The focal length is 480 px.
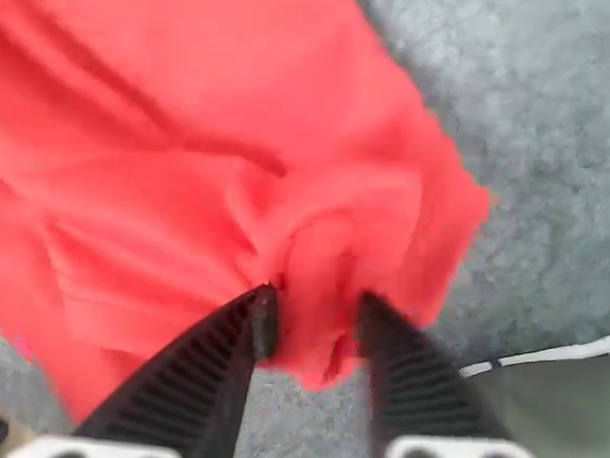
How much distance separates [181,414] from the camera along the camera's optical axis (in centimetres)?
8.7

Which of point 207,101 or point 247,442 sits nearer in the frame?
point 207,101

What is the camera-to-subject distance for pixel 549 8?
7.12 inches

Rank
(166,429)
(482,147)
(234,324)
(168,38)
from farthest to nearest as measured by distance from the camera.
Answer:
(482,147), (168,38), (234,324), (166,429)

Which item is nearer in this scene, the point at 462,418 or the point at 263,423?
the point at 462,418

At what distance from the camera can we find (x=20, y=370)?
0.691ft

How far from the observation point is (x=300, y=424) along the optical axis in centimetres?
23.6

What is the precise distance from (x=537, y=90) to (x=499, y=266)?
76 millimetres

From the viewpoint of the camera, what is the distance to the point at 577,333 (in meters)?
0.235

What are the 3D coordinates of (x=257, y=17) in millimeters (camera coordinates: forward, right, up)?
(159, -16, 71)

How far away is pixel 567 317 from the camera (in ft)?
0.759

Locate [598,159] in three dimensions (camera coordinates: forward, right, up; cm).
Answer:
(20.4, 12.4, 3.0)

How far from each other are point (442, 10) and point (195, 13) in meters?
0.090

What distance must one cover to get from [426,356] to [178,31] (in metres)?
0.130

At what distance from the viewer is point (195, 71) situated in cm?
16.4

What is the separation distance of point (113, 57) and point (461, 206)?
0.135 m

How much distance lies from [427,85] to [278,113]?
62 mm

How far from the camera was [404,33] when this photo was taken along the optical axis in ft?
0.588

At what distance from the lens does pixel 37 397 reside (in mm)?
216

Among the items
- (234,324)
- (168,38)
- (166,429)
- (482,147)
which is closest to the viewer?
(166,429)

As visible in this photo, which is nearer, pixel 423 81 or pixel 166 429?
pixel 166 429

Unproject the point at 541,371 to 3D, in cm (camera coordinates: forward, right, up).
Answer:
(21.6, 10.5, -6.3)

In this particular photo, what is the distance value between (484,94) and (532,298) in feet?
0.324
